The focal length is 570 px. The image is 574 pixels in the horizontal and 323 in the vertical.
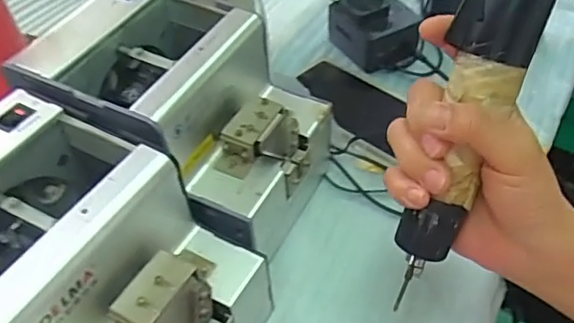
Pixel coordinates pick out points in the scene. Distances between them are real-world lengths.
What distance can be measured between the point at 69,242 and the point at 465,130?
20.8 cm

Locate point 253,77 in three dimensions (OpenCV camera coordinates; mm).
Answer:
(-26, -68, 467)

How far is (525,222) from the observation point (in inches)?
11.40

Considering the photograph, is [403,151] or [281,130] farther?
[281,130]

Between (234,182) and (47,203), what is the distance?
0.120 m

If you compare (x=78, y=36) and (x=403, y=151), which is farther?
(x=78, y=36)

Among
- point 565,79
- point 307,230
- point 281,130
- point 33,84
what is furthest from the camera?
point 565,79

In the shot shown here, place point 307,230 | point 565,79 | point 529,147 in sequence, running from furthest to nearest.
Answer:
point 565,79
point 307,230
point 529,147

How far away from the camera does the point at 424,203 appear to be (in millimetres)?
306

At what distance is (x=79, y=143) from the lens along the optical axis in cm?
37.5

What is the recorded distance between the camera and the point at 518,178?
11.02 inches

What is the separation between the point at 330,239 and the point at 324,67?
20.2 centimetres

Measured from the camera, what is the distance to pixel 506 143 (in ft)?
0.895

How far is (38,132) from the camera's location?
14.23 inches

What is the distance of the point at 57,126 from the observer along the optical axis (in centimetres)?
37.1

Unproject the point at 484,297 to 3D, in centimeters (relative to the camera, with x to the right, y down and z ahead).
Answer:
(14.8, 10.2, 41.2)

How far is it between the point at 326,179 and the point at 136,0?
20.7cm

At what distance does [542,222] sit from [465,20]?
0.382 ft

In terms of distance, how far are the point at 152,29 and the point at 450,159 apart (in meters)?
0.277

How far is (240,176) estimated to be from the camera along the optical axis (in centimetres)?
40.7

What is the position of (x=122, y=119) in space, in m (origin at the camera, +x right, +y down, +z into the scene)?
(-0.099, -0.025, 0.362)

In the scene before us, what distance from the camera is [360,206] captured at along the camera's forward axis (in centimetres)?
47.9
